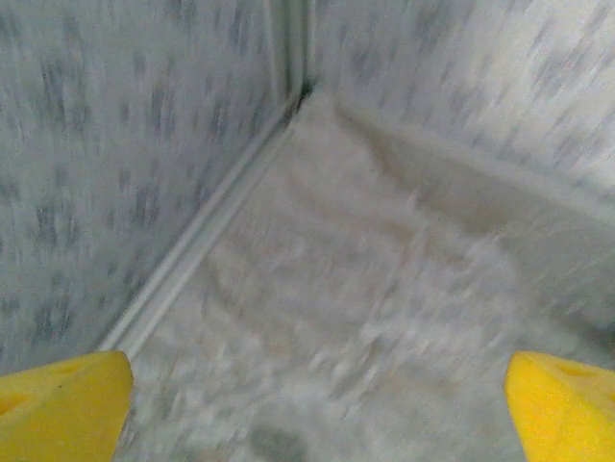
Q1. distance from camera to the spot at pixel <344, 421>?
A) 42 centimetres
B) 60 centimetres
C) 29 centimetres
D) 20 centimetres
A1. C

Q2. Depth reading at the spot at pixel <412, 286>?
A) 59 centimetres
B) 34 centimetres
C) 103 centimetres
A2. B

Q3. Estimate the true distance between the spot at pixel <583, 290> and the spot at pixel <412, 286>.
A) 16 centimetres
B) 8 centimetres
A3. A

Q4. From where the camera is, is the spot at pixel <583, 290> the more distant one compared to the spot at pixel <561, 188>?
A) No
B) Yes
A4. A

